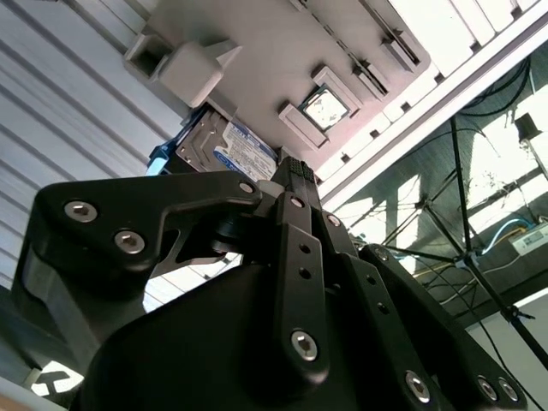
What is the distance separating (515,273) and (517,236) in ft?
0.70

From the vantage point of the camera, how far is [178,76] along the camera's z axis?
0.642ft

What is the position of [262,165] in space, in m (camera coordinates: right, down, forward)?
(-0.009, -0.034, 0.299)

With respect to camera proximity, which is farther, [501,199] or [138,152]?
[501,199]

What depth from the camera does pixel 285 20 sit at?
301 millimetres

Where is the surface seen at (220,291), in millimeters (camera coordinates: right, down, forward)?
(-12, 20, 78)

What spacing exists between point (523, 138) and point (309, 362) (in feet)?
4.88

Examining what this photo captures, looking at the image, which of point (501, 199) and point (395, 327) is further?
point (501, 199)

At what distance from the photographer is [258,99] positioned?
0.33 m

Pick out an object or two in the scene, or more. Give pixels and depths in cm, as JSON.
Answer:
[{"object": "disk", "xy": [234, 145], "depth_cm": 28.0}]

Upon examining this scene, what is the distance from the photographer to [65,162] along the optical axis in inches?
14.90

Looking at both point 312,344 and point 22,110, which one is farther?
point 22,110

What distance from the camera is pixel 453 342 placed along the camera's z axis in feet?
0.28

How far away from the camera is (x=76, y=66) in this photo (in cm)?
33.0

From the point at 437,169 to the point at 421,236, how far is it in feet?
0.97

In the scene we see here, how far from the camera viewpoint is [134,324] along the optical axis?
0.06 metres

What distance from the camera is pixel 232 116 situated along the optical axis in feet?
1.03

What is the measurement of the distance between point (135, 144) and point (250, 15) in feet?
0.58
